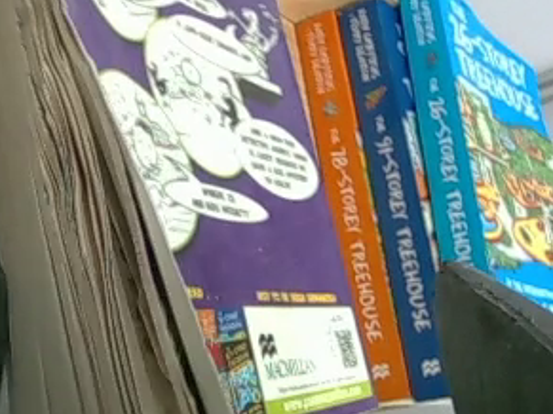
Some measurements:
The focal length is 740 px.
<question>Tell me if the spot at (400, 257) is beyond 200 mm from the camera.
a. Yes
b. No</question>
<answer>a.</answer>
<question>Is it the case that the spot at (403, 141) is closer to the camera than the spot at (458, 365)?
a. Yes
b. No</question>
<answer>b.</answer>
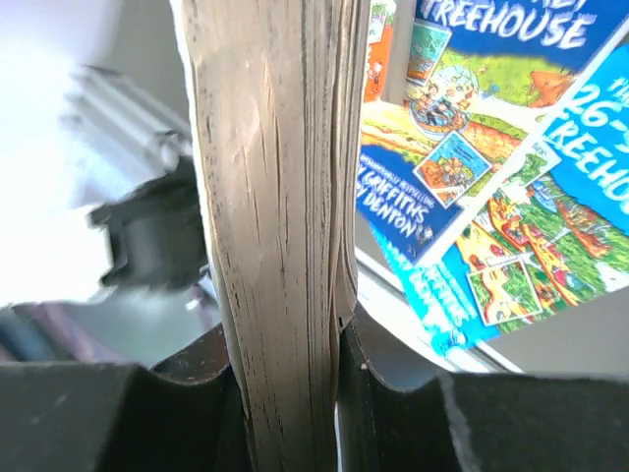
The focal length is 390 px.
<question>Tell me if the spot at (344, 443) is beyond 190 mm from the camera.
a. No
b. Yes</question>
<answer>a.</answer>
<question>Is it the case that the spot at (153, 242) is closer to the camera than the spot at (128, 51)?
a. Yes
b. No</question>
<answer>a.</answer>
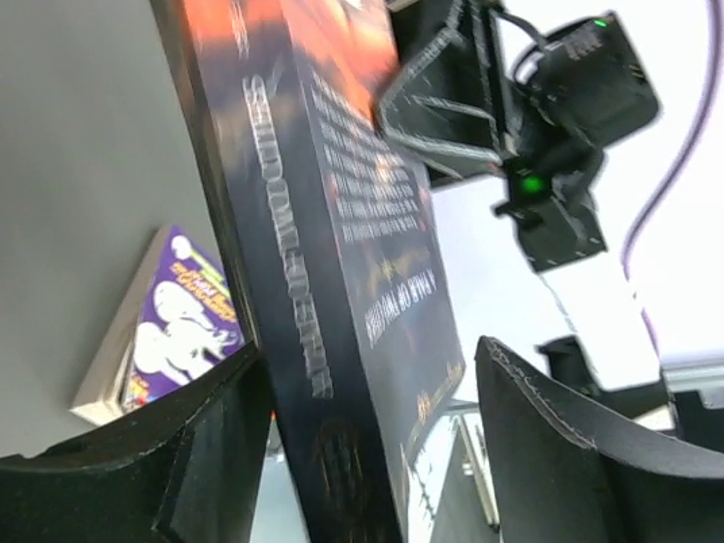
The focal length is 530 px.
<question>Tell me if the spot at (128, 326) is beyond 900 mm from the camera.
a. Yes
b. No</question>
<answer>b.</answer>
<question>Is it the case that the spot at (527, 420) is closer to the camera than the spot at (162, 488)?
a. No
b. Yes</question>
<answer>a.</answer>
